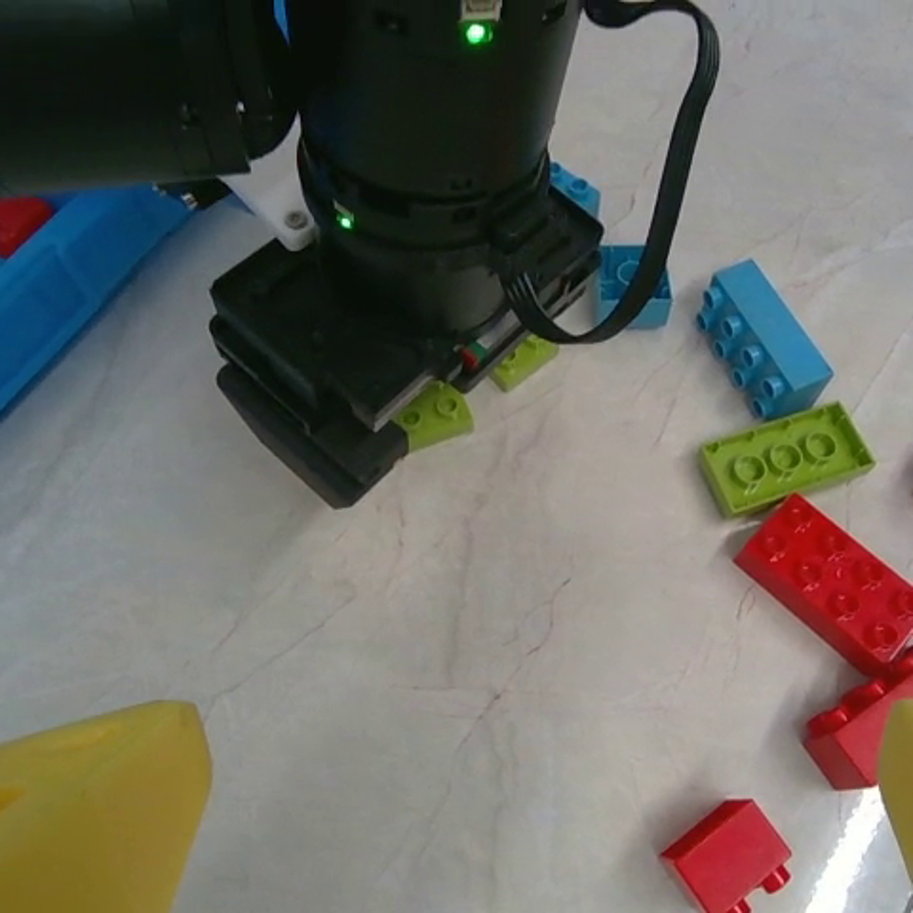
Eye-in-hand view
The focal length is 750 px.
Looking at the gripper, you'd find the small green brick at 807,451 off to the right in this shot.
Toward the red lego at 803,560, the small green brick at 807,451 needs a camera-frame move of 1.1 centimeters to the left, 4.0 centimeters down and 2.7 centimeters back.
